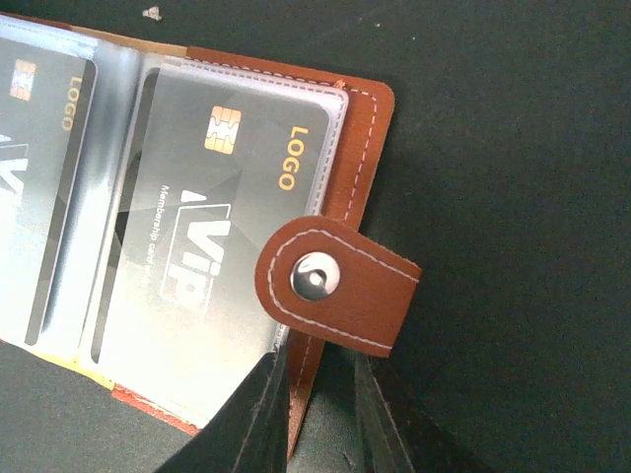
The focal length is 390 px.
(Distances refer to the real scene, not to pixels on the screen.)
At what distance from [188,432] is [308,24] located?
11.4cm

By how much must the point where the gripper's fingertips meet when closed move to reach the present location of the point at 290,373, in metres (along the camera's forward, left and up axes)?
(0.001, 0.008, -0.001)

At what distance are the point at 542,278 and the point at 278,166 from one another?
0.065 meters

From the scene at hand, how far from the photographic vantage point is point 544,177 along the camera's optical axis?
0.085 meters

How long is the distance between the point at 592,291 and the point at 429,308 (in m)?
0.034

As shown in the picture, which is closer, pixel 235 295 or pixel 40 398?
pixel 235 295

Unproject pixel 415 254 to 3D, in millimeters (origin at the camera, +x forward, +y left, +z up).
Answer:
(93, -25, -4)

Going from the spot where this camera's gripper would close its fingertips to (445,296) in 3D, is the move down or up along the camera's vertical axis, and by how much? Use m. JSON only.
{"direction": "up", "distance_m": 0.019}

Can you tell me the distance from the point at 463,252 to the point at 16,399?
15.4cm

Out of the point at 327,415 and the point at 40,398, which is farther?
the point at 40,398

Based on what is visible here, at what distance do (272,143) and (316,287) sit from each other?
0.039 meters

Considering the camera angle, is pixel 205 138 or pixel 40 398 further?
pixel 40 398

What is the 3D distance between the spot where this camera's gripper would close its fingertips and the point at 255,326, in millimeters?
20

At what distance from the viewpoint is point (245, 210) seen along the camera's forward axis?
0.313 feet

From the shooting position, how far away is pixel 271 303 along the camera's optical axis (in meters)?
0.072

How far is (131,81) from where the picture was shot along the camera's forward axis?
10.5cm

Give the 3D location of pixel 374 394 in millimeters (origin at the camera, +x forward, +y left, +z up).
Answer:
(73, -12, -30)

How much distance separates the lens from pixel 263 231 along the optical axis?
94 millimetres

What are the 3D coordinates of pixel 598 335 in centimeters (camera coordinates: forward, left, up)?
(8.3, -6.2, -2.1)

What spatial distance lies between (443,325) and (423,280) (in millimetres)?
12

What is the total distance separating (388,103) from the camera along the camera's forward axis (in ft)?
0.296

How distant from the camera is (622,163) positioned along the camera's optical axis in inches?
3.16

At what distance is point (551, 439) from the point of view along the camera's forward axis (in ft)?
0.282

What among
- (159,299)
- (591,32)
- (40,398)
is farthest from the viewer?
(40,398)

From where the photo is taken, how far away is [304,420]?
10.2 cm

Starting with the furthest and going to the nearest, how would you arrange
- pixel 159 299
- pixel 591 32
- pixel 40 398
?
pixel 40 398, pixel 159 299, pixel 591 32

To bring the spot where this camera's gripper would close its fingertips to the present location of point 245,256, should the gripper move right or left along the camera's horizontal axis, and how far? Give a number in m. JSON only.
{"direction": "left", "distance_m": 0.019}
